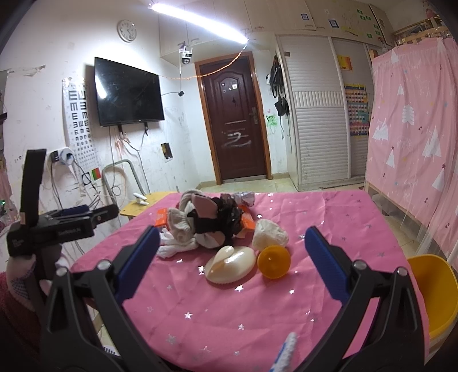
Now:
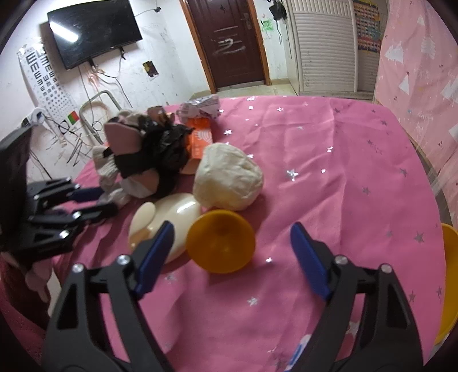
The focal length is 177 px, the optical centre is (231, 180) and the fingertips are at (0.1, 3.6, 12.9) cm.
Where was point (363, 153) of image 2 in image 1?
[342, 221]
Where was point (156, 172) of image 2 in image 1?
[222, 233]
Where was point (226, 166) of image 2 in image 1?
[271, 229]
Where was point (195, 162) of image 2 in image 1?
[245, 230]
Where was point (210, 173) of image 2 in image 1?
[264, 232]
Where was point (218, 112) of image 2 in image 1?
[253, 202]
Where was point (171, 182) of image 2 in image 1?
[230, 240]
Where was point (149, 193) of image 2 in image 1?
[217, 245]
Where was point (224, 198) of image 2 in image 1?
[271, 244]
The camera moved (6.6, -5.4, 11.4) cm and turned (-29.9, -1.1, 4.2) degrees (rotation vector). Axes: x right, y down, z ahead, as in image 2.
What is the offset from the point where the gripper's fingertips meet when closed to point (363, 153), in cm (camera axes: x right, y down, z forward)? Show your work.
Same point in image 1: (342, 221)
Lens distortion: too large to triangulate
Estimated depth ~ 14.8 cm
Right of the camera ~ 14.0 cm
Down from the camera ~ -2.9 cm
Offset = (right, down, depth) - fingertips = (14.0, -2.9, 14.8) - (0.1, 3.6, 12.9) = (13.9, -6.5, 1.9) cm
Between the fingers? no
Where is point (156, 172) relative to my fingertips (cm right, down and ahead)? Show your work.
Same point in image 1: (222, 233)
Lens distortion: too large to triangulate
Estimated depth ~ 15.9 cm
Right of the camera ~ -7.3 cm
Down from the camera ~ -0.8 cm
Offset = (right, down, depth) - fingertips = (-7.3, -0.8, 15.9) - (0.1, 3.6, 12.9) = (-7.4, -4.4, 3.0) cm
Between the fingers? no
